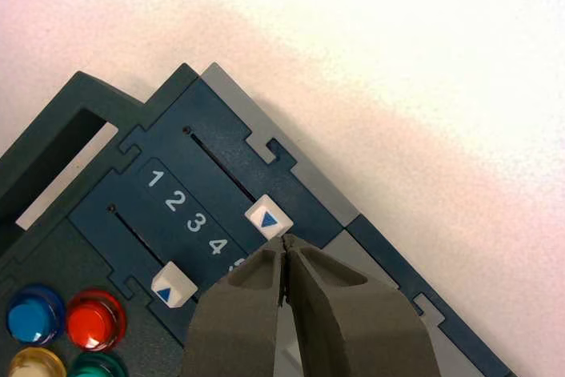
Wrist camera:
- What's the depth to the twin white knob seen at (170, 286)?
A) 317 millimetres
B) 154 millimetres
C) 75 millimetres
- B
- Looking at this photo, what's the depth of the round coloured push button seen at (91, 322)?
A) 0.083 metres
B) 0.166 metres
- B
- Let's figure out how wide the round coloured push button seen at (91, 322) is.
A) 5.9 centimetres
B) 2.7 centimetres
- B
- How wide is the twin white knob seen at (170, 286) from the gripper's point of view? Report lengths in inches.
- 0.7 inches
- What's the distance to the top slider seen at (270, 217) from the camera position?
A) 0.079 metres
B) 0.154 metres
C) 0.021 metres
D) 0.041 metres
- B
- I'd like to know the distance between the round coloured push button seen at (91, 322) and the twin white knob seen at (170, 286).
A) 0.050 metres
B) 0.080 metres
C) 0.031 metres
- A
